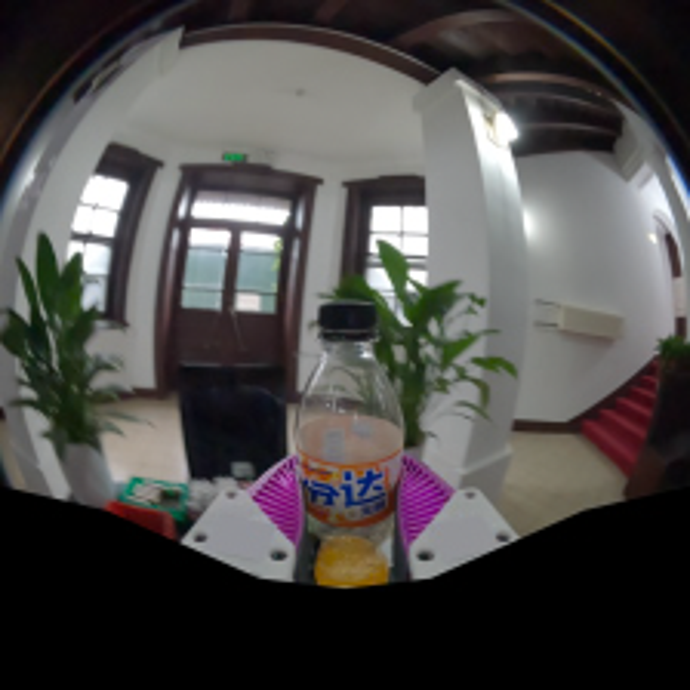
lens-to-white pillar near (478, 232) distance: 1.09 m
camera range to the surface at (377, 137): 2.56 m
